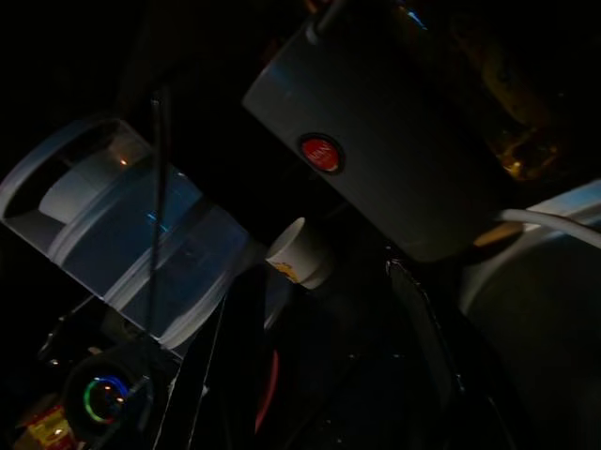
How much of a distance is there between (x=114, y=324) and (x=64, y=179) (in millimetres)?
356

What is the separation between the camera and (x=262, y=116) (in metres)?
0.328

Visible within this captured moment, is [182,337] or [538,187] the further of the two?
[182,337]

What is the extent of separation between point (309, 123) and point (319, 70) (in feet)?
0.144

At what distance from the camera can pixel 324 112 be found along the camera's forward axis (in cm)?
31.5

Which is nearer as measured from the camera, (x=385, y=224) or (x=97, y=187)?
(x=385, y=224)

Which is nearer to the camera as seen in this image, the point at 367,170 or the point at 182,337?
the point at 367,170

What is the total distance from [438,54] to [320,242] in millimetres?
301

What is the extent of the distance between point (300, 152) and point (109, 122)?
1.044ft

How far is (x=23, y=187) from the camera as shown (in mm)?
464

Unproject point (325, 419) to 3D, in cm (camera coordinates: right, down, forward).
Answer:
(2.3, 18.9, 35.1)

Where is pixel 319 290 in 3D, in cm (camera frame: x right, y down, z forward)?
(2.8, 10.7, 55.6)

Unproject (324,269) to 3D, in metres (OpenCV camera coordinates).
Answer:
(0.035, 0.075, 0.551)

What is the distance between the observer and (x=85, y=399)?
0.564 m

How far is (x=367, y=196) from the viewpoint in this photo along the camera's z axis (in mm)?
343

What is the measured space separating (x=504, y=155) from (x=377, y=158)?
12.3 centimetres

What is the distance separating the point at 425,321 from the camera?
0.283 feet

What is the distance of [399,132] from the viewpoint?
324 mm

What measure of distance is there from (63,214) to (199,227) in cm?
17.4

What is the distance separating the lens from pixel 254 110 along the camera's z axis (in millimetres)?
326

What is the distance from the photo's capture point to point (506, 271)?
1.163 feet
